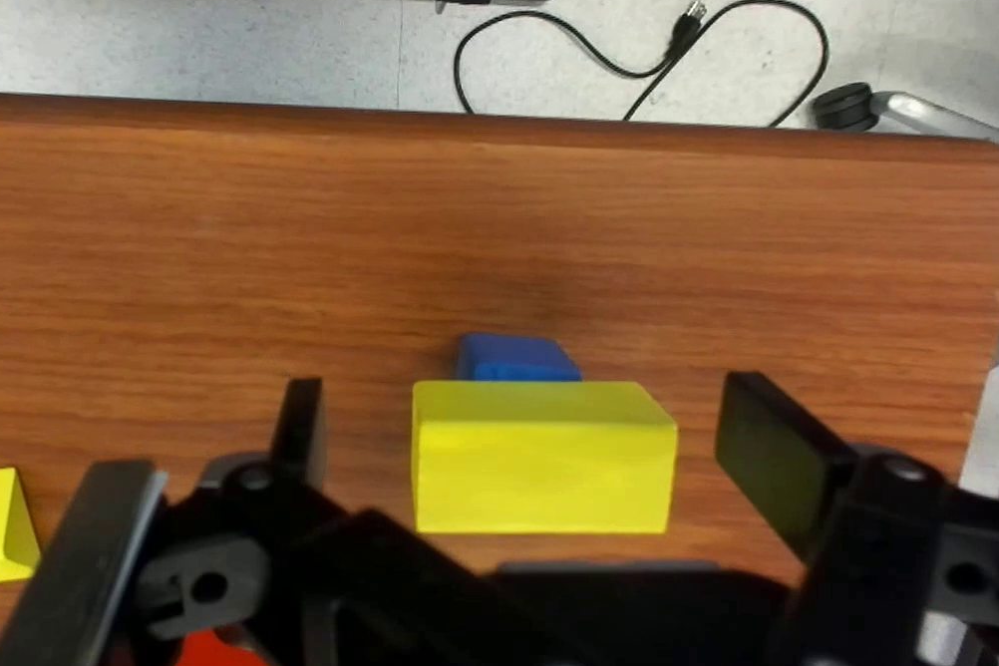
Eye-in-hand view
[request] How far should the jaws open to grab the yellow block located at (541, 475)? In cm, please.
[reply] I'd say 3.4 cm.
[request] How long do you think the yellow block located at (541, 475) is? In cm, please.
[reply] I make the yellow block located at (541, 475) about 5.6 cm.
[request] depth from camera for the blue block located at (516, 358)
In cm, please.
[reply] Maybe 20.4 cm.
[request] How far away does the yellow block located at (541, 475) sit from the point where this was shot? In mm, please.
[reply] About 156 mm from the camera.
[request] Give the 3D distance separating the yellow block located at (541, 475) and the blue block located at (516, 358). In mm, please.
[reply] ~53 mm
